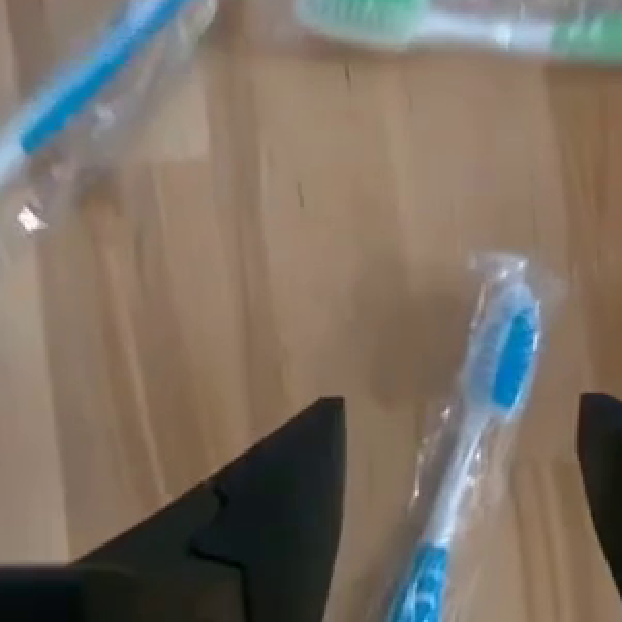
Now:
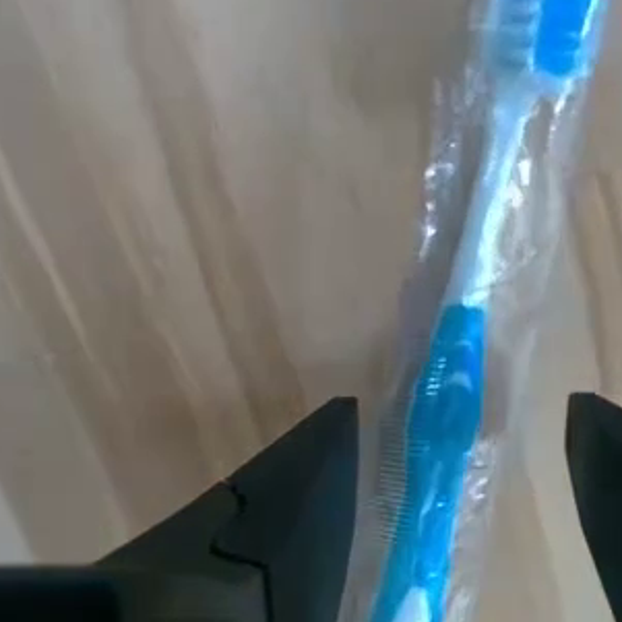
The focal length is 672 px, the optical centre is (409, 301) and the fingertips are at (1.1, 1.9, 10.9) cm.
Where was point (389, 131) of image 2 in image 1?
[397, 423]
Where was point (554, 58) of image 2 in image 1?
[503, 398]
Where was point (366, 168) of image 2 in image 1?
[379, 446]
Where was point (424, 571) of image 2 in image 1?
out of view
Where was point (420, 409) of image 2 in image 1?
[396, 621]
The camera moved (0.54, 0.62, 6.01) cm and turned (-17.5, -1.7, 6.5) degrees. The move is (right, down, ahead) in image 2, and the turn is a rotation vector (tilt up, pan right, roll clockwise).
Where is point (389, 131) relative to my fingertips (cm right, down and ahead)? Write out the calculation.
Match in image 1: (397, 423)
Lens distortion: small
Without the rotation = (397, 423) rotated by (17.5, 1.7, -6.5) degrees = (419, 216)
Shift in y = 216 − 131 = 85 px
Pixels from centre = 216 − 301 = -85 px
Depth = (focal length × move down − pixels from centre × move ahead) ÷ shift = (672 × 0.62 − (-85) × 6.01) ÷ 85 = (416.64 − (-510.85)) ÷ 85 = 927.49 ÷ 85 = 10.9 cm
Right of the camera = (x − centre x) × depth ÷ focal length = (389 − 409) × 10.9 ÷ 672 = -0.3 cm
Down from the camera = (y − centre y) × depth ÷ focal length = (131 − 301) × 10.9 ÷ 672 = -2.8 cm
From the fingertips = (right, down, depth) − fingertips = (-0.3, -2.8, 10.9) − (1.1, 1.9, 10.9) = (-1.4, -4.7, 0.0) cm
Is that point where the fingertips would close? no
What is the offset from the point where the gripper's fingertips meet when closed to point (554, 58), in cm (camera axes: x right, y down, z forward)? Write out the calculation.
Match in image 1: (503, 398)
Lens distortion: small
Without the rotation = (503, 398) rotated by (17.5, 1.7, -6.5) degrees = (523, 179)
Shift in y = 179 − 58 = 121 px
Pixels from centre = 179 − 301 = -122 px
Depth = (focal length × move down − pixels from centre × move ahead) ÷ shift = (672 × 0.62 − (-122) × 6.01) ÷ 121 = (416.64 − (-733.22)) ÷ 121 = 1149.86 ÷ 121 = 9.5 cm
Right of the camera = (x − centre x) × depth ÷ focal length = (554 − 409) × 9.5 ÷ 672 = 2.0 cm
Down from the camera = (y − centre y) × depth ÷ focal length = (58 − 301) × 9.5 ÷ 672 = -3.4 cm
From the fingertips = (right, down, depth) − fingertips = (2.0, -3.4, 9.5) − (1.1, 1.9, 10.9) = (0.9, -5.3, -1.4) cm
Is that point where the fingertips would close? no
